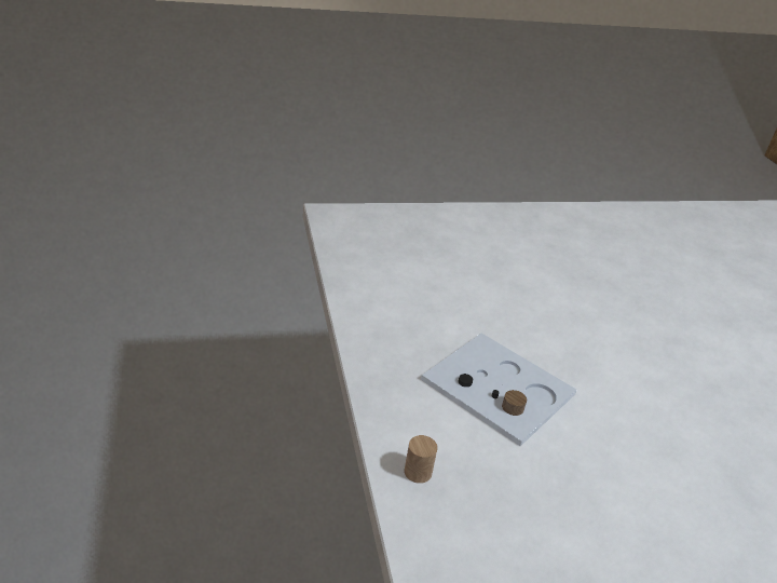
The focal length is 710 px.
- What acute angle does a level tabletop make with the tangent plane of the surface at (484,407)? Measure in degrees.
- Around 1°
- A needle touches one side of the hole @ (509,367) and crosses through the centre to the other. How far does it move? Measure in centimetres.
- Around 2.8 cm
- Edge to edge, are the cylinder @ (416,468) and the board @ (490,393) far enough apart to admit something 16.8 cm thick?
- No
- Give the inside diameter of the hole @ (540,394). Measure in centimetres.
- Around 4.0 cm
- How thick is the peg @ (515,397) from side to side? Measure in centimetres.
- Around 2.7 cm
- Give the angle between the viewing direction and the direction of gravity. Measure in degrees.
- Around 55°
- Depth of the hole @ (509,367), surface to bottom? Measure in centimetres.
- Around 0.5 cm
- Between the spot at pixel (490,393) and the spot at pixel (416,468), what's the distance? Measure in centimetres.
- Around 17.1 cm
